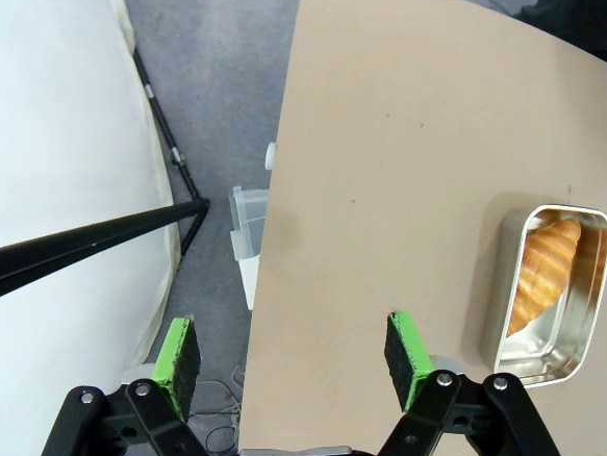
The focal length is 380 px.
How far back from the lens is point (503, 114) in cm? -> ~32.9 cm
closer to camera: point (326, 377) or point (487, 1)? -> point (326, 377)
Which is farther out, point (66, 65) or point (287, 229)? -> point (66, 65)
